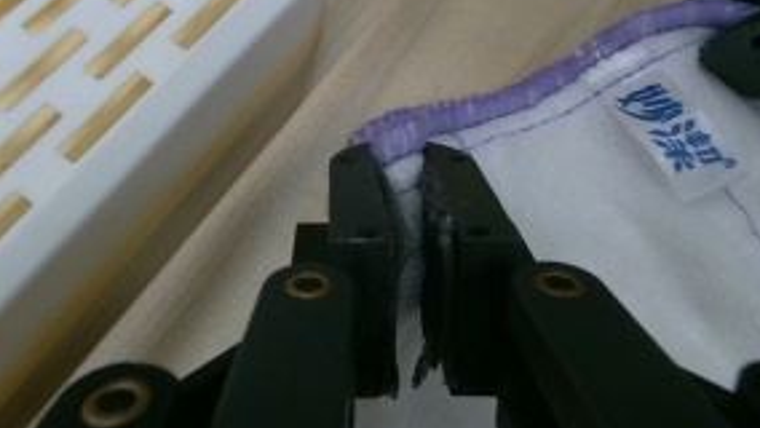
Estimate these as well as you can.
Can I get the width of the small printed label @ (x=656, y=111)? Answer: 1.1 cm
What's the span of the small printed label @ (x=656, y=111) along its longest direction? Answer: 2.2 cm
Depth of the small printed label @ (x=656, y=111) from the viewer? Answer: 9.9 cm
What's the depth of the cloth @ (x=686, y=188) in this frame? Answer: 9.5 cm
